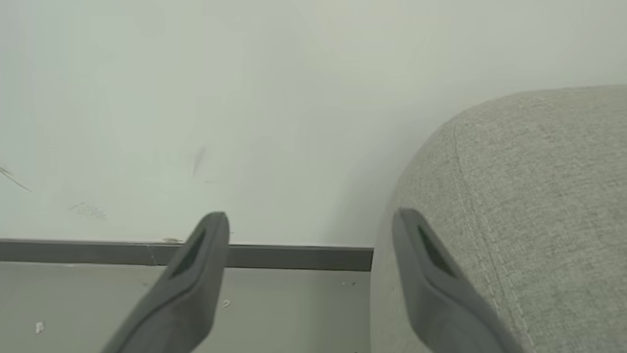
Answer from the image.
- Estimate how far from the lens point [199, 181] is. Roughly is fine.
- 0.48m
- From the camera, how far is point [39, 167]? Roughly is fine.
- 0.48m
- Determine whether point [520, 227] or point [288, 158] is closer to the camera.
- point [520, 227]
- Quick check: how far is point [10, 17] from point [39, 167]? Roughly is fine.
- 0.18m
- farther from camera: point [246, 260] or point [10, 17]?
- point [246, 260]
